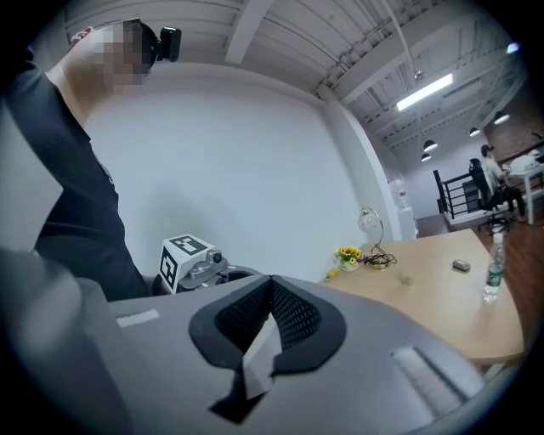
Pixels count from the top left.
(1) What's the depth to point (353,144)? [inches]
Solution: 50.9 inches.
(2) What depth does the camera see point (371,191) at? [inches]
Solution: 49.2 inches.
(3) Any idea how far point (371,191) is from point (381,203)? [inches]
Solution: 7.0 inches.
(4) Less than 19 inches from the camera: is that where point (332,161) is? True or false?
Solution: False.
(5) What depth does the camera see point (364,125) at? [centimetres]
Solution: 243.4 centimetres.
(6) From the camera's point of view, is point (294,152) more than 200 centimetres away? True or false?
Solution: False.
